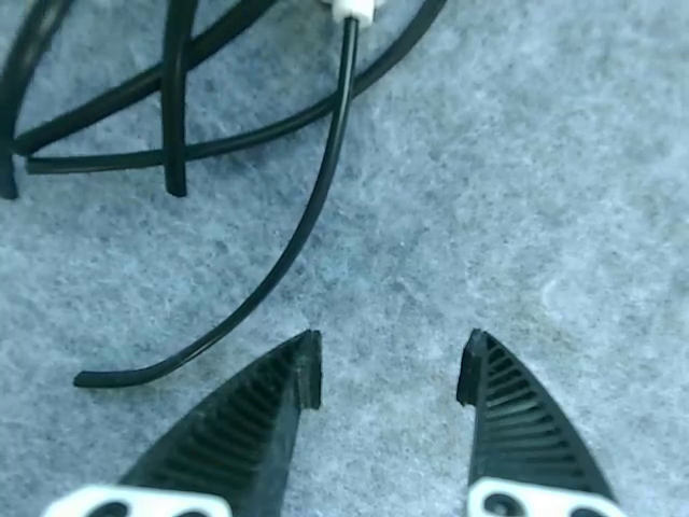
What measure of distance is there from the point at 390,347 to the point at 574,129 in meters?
0.078

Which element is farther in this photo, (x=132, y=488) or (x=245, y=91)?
(x=245, y=91)

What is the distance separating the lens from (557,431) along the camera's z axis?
0.089 metres

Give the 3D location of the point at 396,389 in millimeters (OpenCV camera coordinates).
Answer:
(12, 37, 139)

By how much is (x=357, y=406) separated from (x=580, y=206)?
0.084 meters

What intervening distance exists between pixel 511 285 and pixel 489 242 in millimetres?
14

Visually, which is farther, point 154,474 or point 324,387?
point 324,387

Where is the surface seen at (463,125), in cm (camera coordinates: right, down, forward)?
(2.9, -3.6, 13.2)

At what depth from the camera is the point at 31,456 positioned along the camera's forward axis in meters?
0.136

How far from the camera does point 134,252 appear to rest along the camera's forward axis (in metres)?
0.133

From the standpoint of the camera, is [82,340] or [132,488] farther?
[82,340]

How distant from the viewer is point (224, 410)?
92 mm

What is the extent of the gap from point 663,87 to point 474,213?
6.2 cm

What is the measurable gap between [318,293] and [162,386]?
51 millimetres

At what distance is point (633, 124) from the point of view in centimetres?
13.3

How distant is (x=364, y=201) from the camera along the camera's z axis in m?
0.134

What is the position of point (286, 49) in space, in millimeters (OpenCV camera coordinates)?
(-18, -56, 129)

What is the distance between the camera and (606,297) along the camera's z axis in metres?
0.138

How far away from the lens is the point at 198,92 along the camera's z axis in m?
0.129

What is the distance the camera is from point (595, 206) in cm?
13.5

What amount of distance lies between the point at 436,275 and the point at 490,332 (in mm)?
23
